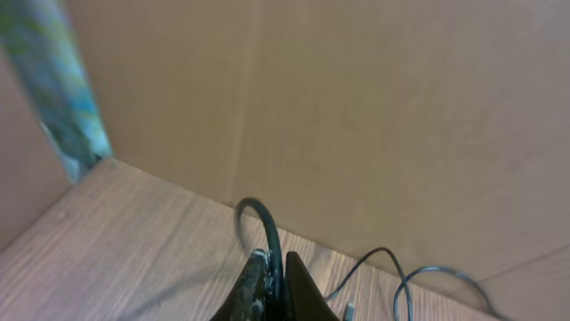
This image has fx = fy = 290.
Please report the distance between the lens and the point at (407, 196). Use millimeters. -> It's about 331 millimeters away.
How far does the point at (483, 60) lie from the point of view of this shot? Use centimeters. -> The depth is 20.6 centimeters.
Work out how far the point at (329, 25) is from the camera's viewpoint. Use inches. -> 8.8 inches or so.
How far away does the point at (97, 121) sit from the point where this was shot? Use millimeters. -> Close to 424 millimeters.
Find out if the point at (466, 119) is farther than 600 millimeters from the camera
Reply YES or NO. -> NO.
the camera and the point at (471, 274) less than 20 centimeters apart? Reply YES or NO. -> NO.
